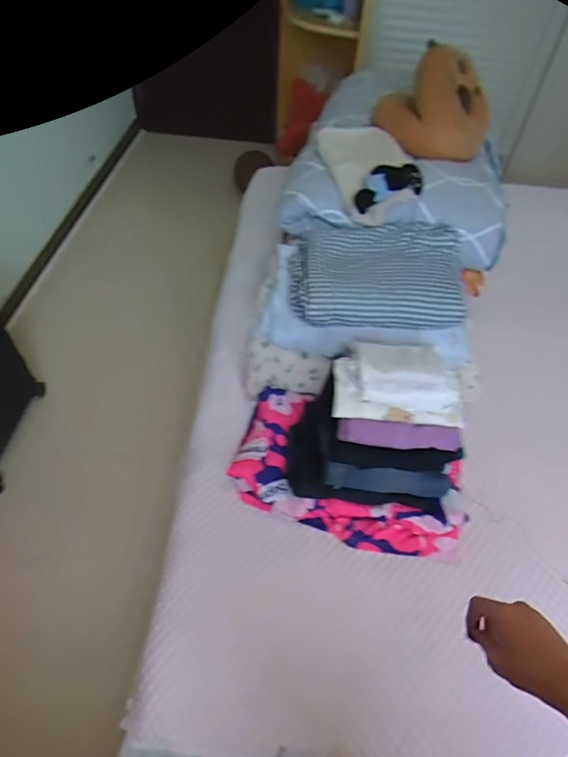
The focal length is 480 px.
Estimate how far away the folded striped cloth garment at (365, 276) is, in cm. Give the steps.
Opposite edges: (288, 279), (461, 273)
Physical size ≈ 40.2 cm
Apparent size = √((461 − 288)² + (279 − 273)²) = 173 px
Depth = focal length × physical size ÷ apparent size = 480 × 40.2 ÷ 173 = 111.5 cm
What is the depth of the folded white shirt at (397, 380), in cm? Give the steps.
Opposite edges: (333, 379), (460, 388)
Physical size ≈ 25.5 cm
Apparent size = √((460 − 333)² + (388 − 379)²) = 127 px
Depth = focal length × physical size ÷ apparent size = 480 × 25.5 ÷ 127 = 96.4 cm
